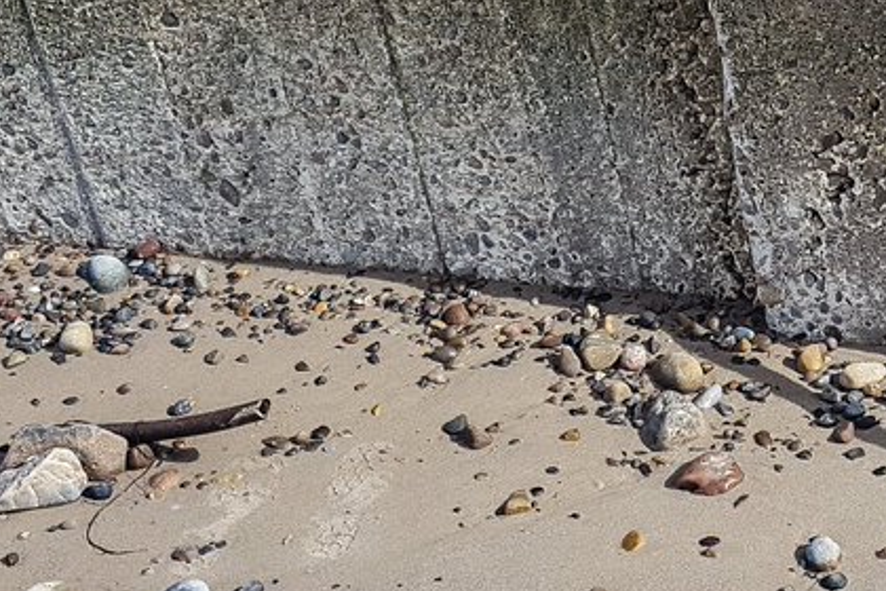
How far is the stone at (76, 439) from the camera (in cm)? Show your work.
Opposite edges: (5, 446), (129, 463)
Real size: about 19.3 cm
Size in pixels = sqrt((129 - 5)^2 + (463 - 446)^2) = 125 px
Focal length: about 2100 px
Depth = focal length * real size / size in pixels = 2100 * 19.3 / 125 = 324.2 cm
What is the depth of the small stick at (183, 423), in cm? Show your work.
Opposite edges: (104, 429), (270, 405)
Real size: about 26.4 cm
Size in pixels = sqrt((270 - 104)^2 + (429 - 405)^2) = 168 px
Depth = focal length * real size / size in pixels = 2100 * 26.4 / 168 = 330.0 cm
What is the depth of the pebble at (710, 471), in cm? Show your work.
Opposite edges: (667, 479), (744, 478)
Real size: about 11.2 cm
Size in pixels = sqrt((744 - 667)^2 + (479 - 478)^2) = 77 px
Depth = focal length * real size / size in pixels = 2100 * 11.2 / 77 = 305.5 cm
